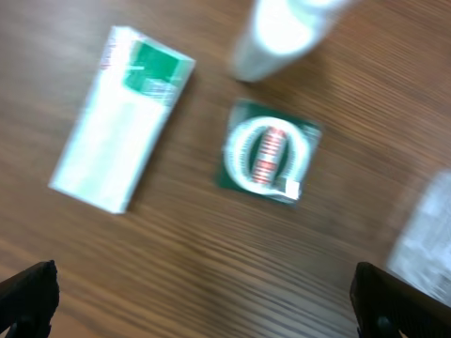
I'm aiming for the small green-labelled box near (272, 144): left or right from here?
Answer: Right
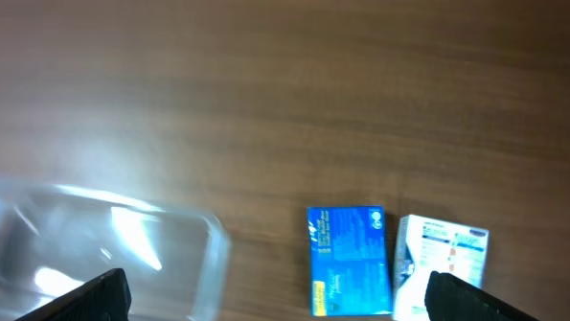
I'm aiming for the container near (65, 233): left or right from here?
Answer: Left
